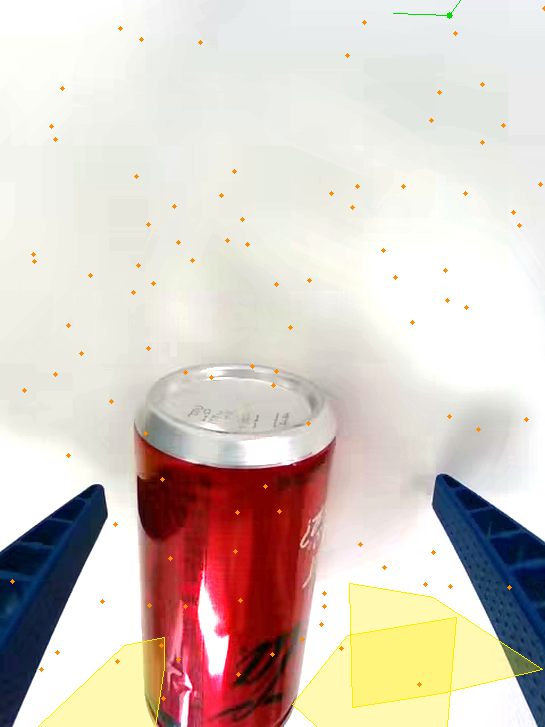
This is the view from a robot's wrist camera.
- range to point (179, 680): 12.1 cm
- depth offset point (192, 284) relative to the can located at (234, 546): 3.1 cm
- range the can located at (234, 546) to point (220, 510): 1.1 cm
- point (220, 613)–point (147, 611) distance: 2.8 cm
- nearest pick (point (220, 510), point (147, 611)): Point (220, 510)
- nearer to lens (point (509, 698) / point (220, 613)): Point (220, 613)
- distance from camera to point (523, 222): 11.3 cm
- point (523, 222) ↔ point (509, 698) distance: 16.9 cm
